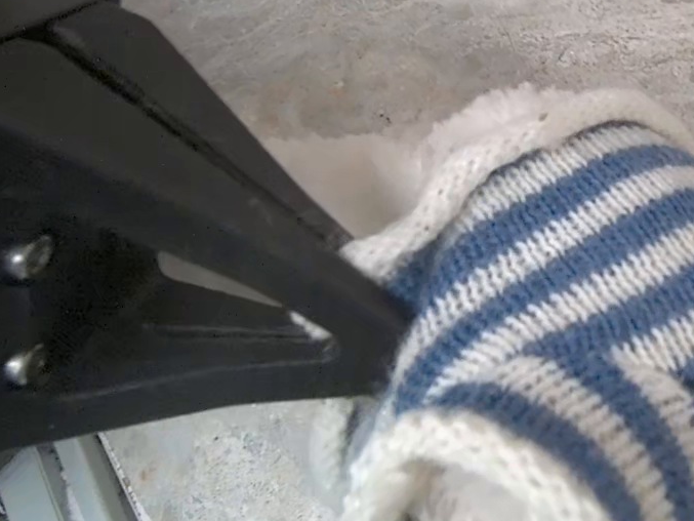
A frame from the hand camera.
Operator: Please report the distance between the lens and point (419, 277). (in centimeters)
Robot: 13.0 cm
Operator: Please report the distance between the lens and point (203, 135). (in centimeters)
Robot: 13.0 cm
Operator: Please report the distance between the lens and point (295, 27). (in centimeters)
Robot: 41.1 cm
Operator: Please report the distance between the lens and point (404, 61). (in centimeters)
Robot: 35.8 cm
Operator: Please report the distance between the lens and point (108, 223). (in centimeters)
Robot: 11.9 cm
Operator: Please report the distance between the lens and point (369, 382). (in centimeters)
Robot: 13.4 cm
